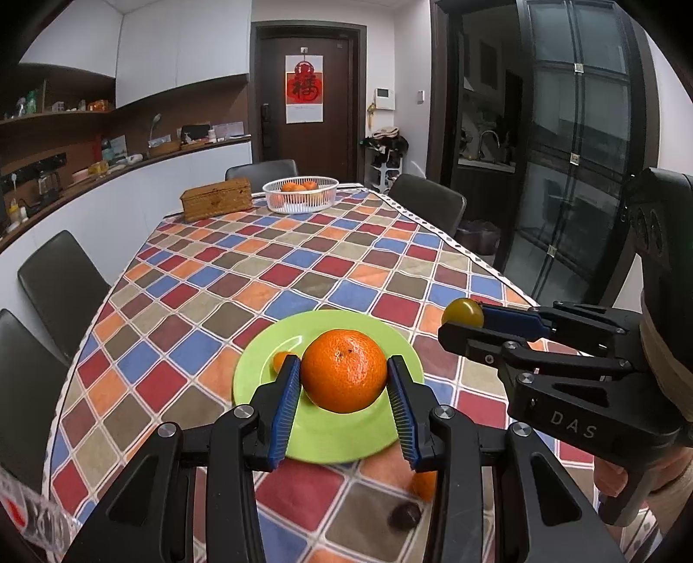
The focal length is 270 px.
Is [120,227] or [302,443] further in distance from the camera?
[120,227]

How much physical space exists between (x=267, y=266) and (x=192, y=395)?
310 mm

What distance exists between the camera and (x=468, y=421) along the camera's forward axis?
0.228 ft

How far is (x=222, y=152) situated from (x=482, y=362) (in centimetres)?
196.7

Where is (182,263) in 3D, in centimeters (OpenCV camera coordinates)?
(-38.1, -7.2, 54.8)

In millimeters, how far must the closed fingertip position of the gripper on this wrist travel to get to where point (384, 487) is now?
166

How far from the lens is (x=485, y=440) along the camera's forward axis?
0.212 ft

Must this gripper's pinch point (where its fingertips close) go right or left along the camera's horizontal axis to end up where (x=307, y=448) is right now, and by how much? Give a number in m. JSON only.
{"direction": "left", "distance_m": 0.034}

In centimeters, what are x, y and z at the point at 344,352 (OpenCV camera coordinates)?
(0.0, 2.3, 10.5)

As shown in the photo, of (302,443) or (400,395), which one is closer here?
(400,395)

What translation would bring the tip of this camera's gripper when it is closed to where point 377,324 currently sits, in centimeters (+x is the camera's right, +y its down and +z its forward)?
(4.6, 0.6, 23.2)

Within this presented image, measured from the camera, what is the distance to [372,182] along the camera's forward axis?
7.190 ft

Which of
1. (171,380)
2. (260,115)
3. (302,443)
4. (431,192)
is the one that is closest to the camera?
(302,443)

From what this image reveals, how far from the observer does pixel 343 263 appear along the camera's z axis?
53.6 centimetres

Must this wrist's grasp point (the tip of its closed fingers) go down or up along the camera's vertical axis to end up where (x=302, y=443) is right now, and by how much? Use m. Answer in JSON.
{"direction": "down", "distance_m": 0.108}

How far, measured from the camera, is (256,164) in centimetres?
115.3

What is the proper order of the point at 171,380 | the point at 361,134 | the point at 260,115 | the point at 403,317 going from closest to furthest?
the point at 171,380, the point at 403,317, the point at 260,115, the point at 361,134

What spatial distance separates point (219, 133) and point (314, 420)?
211.1cm

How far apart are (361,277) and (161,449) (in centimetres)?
45.7

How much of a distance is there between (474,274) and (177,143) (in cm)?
205.3

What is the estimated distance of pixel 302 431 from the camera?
0.241 metres

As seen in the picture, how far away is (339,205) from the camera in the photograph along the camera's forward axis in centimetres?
86.3

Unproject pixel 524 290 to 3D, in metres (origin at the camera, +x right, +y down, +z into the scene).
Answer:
(1.063, -0.021, 1.308)

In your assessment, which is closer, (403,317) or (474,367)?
(474,367)

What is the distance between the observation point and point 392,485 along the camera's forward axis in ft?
0.662

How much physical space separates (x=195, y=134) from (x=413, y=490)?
7.342ft

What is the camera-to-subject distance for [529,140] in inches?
38.39
